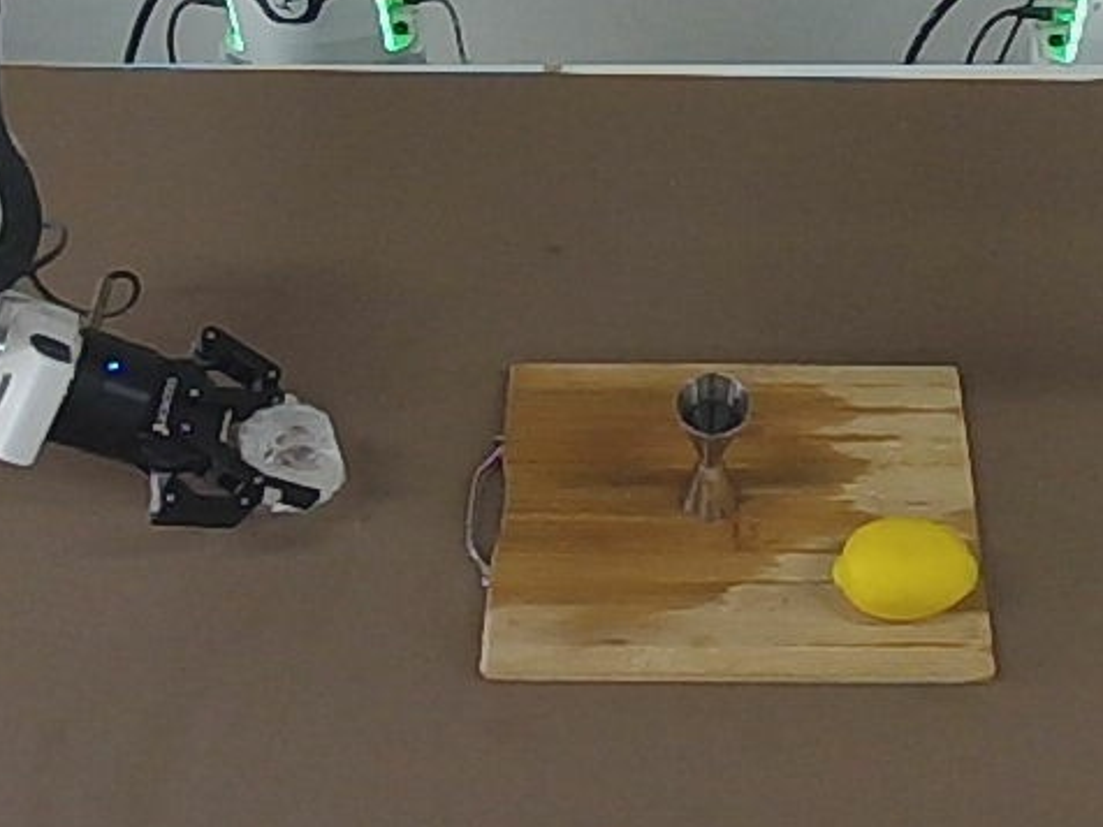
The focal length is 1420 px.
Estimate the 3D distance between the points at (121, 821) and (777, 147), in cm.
70.1
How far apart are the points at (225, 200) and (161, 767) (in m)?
0.468
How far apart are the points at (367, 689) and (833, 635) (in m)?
0.300
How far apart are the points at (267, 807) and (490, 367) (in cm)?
34.3
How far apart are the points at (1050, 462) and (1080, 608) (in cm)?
11.4
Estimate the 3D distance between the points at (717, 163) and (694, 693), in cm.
46.4
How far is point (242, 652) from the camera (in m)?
0.922
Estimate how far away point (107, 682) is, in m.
0.906
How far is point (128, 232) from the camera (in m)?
1.132
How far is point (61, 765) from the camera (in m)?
0.877
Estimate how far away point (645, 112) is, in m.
1.215
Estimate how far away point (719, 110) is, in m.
1.218
